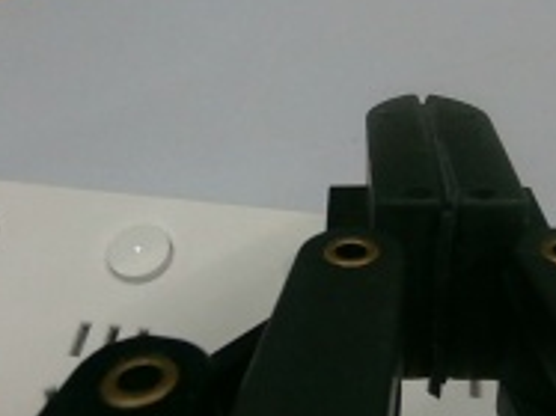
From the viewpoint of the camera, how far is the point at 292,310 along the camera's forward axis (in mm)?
69

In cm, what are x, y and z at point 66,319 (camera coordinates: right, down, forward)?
(-4.5, 2.4, 14.9)

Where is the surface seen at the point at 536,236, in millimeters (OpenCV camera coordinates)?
(33, 4, 78)

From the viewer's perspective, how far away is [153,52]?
0.249 meters

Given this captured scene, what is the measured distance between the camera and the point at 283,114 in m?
0.227

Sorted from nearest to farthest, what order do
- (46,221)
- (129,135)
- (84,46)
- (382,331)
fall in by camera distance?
(382,331) → (46,221) → (129,135) → (84,46)

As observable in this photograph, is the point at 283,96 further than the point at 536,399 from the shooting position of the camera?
Yes

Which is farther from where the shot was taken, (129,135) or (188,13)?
(188,13)

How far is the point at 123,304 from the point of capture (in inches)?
5.91

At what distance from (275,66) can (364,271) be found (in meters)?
0.179

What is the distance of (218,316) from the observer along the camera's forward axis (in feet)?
0.482

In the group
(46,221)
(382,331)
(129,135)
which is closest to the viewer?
(382,331)

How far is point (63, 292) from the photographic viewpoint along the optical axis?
15.3 cm

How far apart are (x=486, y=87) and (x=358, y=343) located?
19.0 cm

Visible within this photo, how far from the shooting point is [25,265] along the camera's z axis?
0.158 metres

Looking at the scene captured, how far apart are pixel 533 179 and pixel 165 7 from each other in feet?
0.521

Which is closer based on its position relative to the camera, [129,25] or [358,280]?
[358,280]

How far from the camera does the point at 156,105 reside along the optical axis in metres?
0.233

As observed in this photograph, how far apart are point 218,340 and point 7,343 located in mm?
44

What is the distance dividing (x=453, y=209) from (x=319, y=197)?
126mm

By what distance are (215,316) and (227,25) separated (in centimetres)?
14.6

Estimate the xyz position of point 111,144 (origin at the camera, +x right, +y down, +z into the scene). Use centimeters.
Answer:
(-5.4, -2.1, 22.4)

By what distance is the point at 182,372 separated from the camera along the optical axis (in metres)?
0.065
